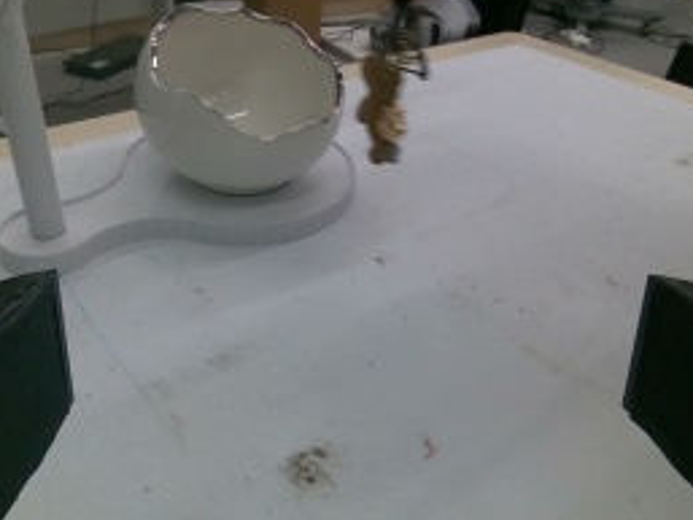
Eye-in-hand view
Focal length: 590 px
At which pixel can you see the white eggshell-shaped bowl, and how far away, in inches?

(238, 103), 17 inches

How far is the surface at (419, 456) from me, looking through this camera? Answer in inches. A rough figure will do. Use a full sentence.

The camera sees the surface at (419, 456) at a depth of 10 inches.

